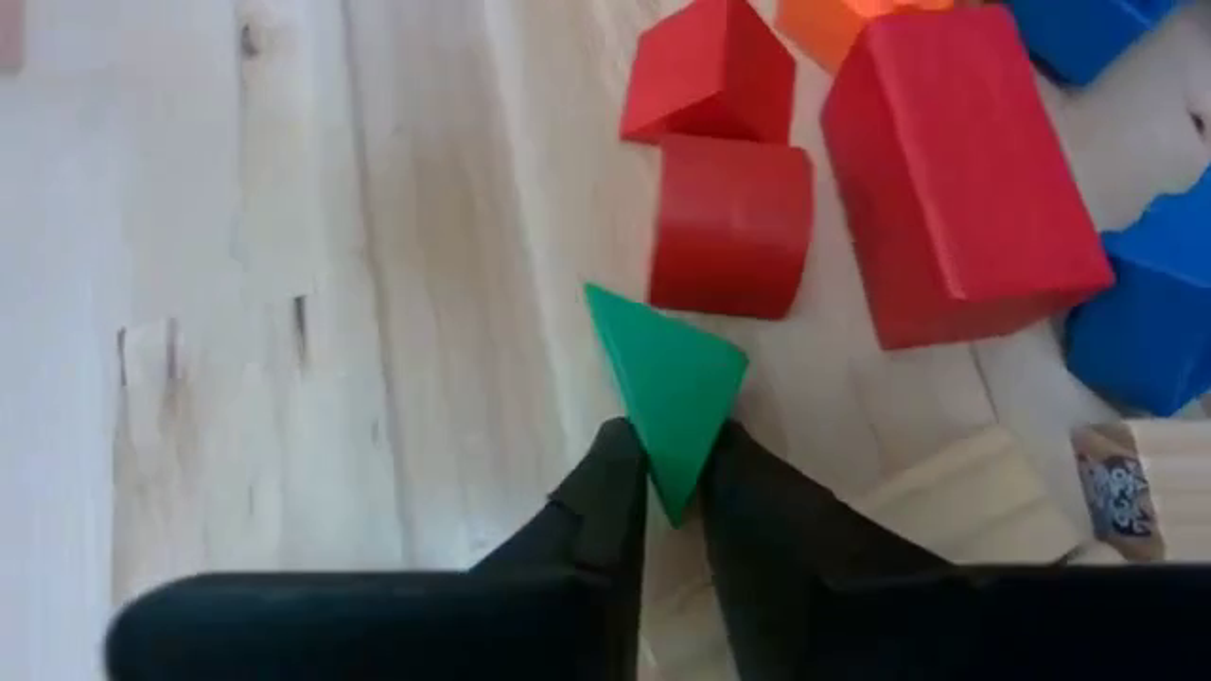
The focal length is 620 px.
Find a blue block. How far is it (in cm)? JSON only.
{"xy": [1145, 326], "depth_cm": 10.8}
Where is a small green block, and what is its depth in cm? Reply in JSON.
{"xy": [666, 386], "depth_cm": 9.4}
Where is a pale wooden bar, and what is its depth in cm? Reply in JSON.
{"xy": [965, 496], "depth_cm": 10.5}
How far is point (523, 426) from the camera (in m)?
0.122
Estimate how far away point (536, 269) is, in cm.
13.2
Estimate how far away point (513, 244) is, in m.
0.134
